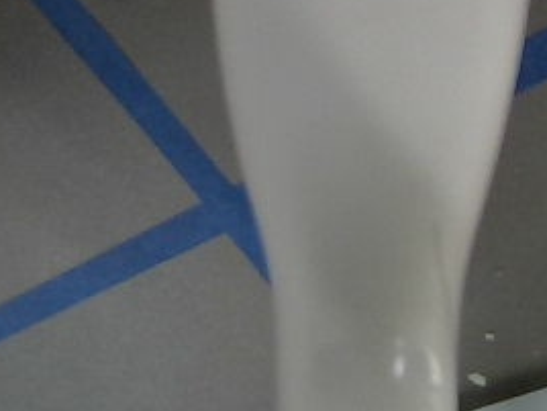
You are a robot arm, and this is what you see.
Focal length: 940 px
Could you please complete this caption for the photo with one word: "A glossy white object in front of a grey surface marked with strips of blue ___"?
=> Tape
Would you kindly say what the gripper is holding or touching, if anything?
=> No gripper fingers can be clearly made out, so I can't tell whether it is holding or touching anything.
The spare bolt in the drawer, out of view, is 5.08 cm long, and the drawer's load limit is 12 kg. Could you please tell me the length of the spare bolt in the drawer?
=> 5.08 cm
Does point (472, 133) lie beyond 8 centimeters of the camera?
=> Yes.
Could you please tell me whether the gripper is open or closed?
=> Can't tell from this photo
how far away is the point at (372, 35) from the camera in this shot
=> 12.6 centimeters.
